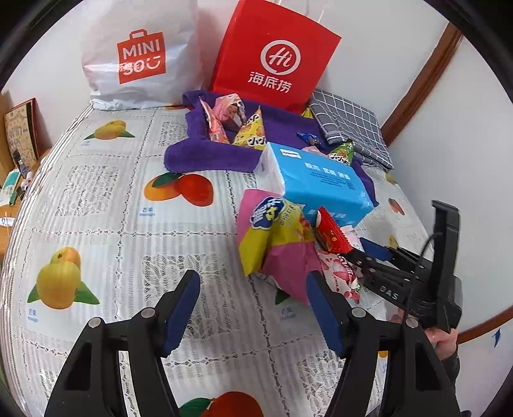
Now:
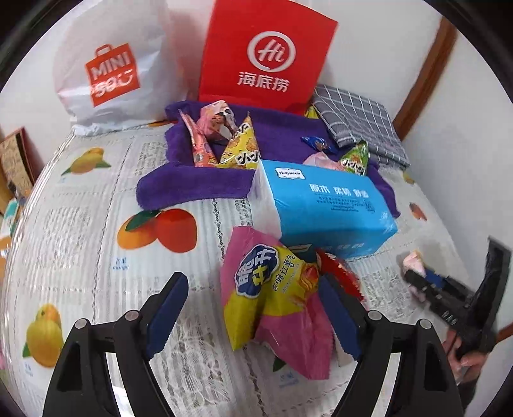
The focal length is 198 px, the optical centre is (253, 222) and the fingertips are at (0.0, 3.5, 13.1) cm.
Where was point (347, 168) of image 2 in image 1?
[334, 160]
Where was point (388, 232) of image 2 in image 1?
[365, 207]
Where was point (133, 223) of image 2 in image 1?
[159, 181]
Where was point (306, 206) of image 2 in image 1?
[302, 176]
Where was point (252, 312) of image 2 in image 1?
[263, 243]
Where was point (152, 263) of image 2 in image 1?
[176, 212]
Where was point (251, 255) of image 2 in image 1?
[263, 203]
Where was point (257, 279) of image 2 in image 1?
[269, 216]
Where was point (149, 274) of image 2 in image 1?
[174, 220]
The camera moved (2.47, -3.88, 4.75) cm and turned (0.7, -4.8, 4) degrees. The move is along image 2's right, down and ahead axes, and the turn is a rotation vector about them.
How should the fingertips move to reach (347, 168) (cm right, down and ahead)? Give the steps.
In image 1: (334, 160)
Lens distortion: too large to triangulate
Depth ≈ 29.2 cm
Right of the camera ≈ 15.6 cm
Down from the camera ≈ -8.9 cm
From the fingertips = (right, down, depth) − fingertips = (15.6, -8.9, 29.2) − (0.0, 3.5, 13.1) = (15.6, -12.4, 16.1) cm
Would the fingertips close on that exact spot? no
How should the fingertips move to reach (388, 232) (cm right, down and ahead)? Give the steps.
In image 1: (365, 207)
Lens distortion: too large to triangulate
Depth ≈ 17.8 cm
Right of the camera ≈ 14.8 cm
Down from the camera ≈ 1.1 cm
From the fingertips = (right, down, depth) − fingertips = (14.8, 1.1, 17.8) − (0.0, 3.5, 13.1) = (14.8, -2.4, 4.7) cm
Would the fingertips close on that exact spot? no
